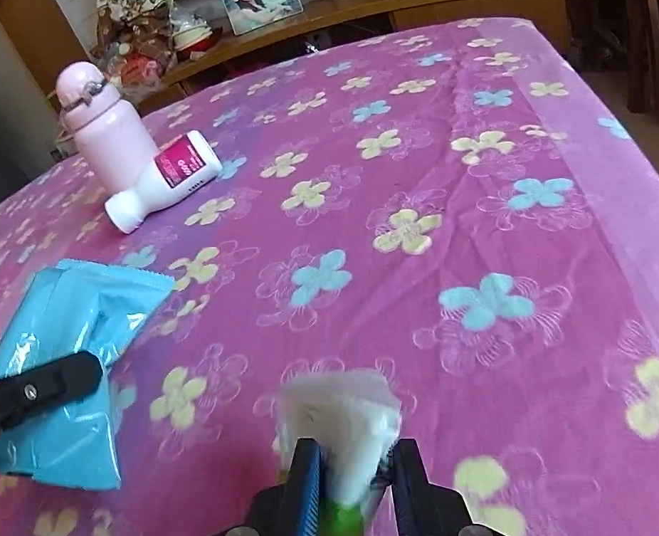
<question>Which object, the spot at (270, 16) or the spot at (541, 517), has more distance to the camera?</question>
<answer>spot at (270, 16)</answer>
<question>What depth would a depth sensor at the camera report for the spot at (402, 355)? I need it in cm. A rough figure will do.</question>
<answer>19</answer>
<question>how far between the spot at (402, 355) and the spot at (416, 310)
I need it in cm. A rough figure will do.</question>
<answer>3</answer>
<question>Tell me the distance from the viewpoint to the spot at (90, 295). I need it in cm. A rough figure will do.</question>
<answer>19</answer>
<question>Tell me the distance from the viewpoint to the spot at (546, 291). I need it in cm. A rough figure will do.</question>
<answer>19</answer>
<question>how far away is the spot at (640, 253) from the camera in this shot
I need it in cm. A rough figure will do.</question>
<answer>19</answer>
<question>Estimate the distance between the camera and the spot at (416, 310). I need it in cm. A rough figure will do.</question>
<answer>21</answer>
